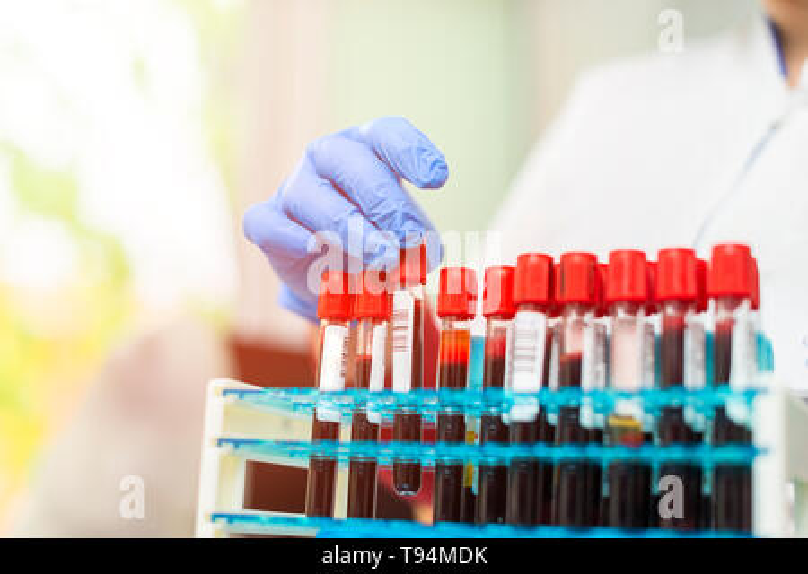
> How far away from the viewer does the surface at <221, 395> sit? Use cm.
50.5cm
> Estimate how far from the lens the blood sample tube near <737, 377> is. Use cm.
45.0cm
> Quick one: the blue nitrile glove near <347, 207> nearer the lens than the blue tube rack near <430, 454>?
no
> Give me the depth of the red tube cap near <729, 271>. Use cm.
44.8cm
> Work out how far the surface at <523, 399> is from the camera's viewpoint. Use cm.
45.7cm
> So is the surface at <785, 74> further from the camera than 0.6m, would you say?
yes
